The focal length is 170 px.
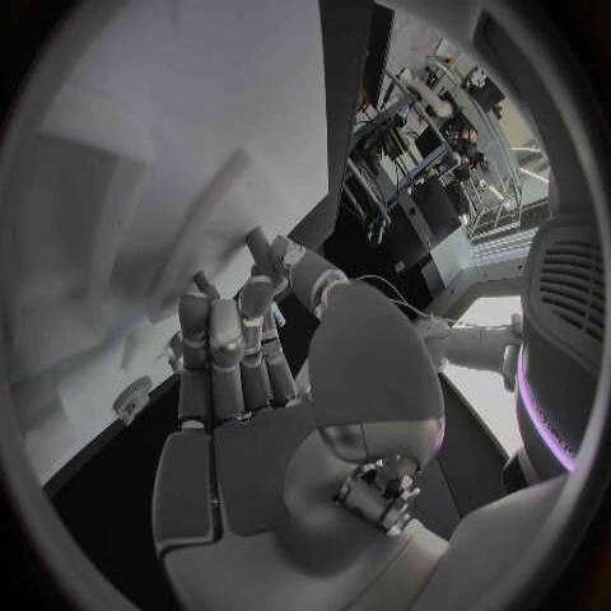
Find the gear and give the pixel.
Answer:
(131, 401)

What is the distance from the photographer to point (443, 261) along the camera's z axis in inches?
97.62

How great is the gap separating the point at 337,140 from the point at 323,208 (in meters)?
0.141

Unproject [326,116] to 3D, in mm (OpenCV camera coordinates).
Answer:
(17, -100, 86)

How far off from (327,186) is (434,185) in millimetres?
1083

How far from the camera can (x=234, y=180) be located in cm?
7.2

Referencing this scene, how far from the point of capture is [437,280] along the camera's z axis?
271.3 cm

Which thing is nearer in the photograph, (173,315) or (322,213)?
(173,315)

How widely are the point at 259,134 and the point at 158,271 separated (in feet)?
0.249

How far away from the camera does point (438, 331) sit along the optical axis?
36.6cm

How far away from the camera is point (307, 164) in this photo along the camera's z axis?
114 mm

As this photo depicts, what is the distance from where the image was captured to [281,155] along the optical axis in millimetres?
85

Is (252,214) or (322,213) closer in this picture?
(252,214)

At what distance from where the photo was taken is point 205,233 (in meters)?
0.083

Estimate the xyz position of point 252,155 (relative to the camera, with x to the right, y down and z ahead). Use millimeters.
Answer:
(-24, -59, 70)

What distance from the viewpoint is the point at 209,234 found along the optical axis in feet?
0.284

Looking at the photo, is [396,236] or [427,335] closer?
[427,335]

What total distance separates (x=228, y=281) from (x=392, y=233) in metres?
1.153
